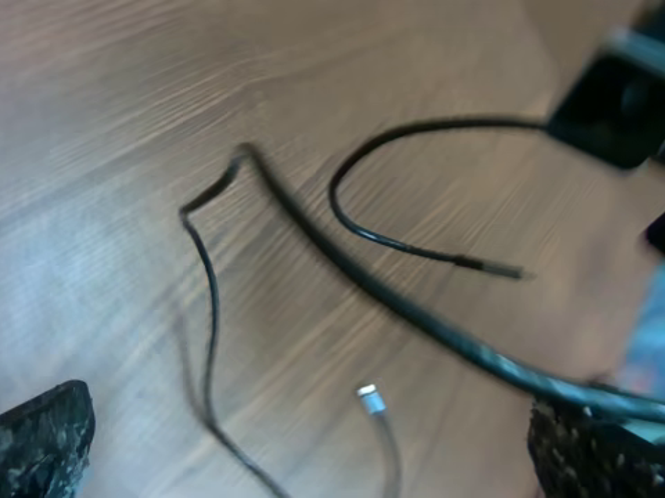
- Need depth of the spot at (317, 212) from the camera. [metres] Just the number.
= 0.455
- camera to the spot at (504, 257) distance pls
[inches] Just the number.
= 24.8
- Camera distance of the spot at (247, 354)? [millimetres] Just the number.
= 376
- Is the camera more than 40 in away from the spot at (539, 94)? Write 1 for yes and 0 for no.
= 0
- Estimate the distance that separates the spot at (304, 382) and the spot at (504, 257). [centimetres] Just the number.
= 36.5
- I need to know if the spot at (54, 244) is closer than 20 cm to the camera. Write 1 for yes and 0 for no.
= 0
